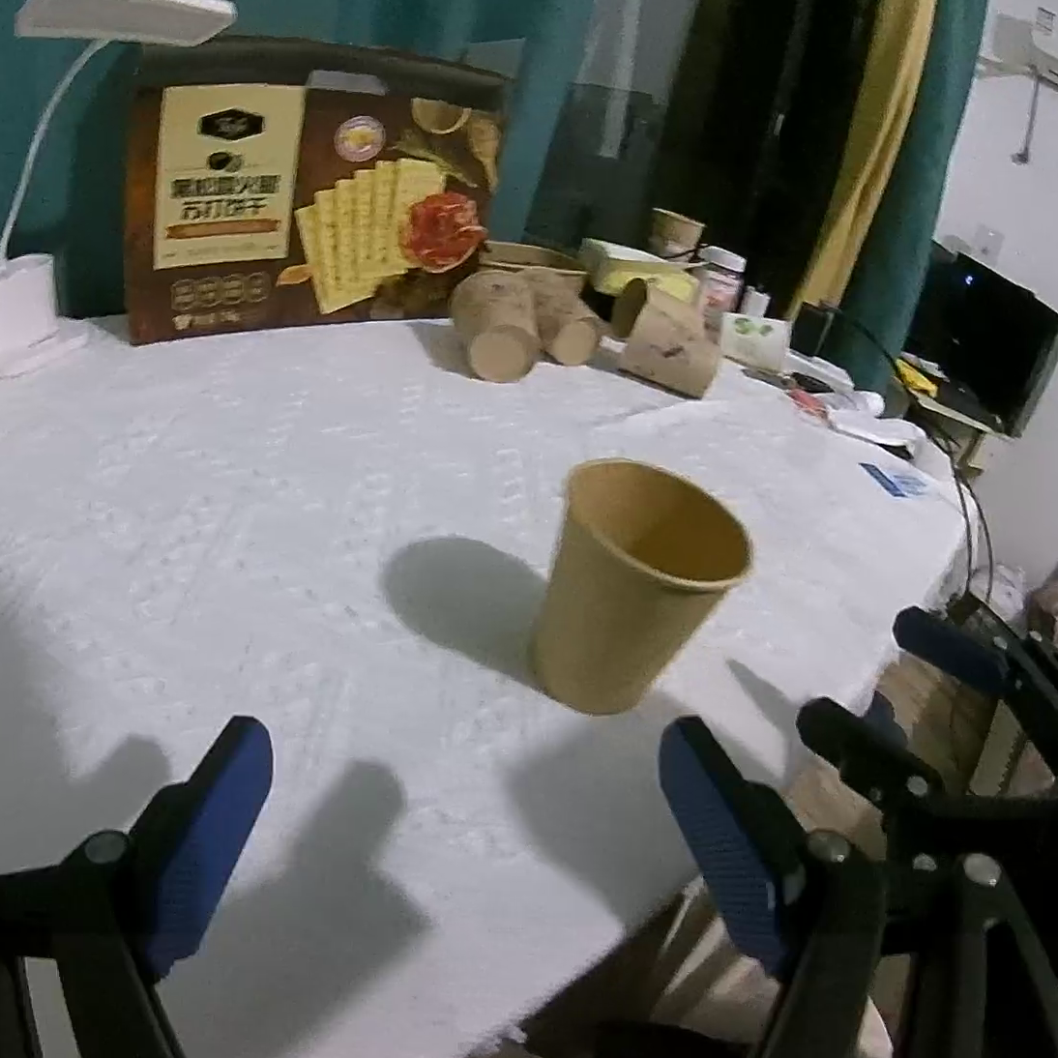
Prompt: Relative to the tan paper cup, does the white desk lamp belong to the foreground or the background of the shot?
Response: the background

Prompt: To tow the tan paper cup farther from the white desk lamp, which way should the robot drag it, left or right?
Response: right

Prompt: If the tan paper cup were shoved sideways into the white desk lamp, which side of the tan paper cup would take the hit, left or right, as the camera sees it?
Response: left

